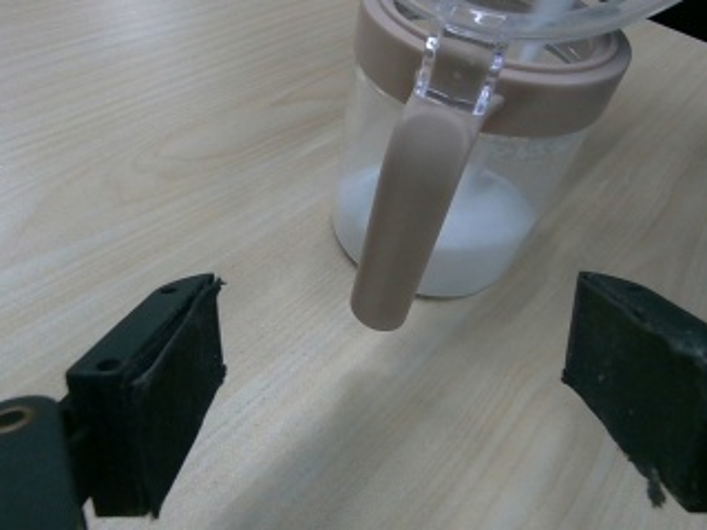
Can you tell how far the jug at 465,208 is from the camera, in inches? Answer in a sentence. The estimated depth of the jug at 465,208 from the camera is 6 inches.
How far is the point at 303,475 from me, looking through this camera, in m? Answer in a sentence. The estimated depth of the point at 303,475 from the camera is 0.14 metres.
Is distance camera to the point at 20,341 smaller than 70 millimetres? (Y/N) N
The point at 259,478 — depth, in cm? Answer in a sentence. The point at 259,478 sits 13 centimetres from the camera.
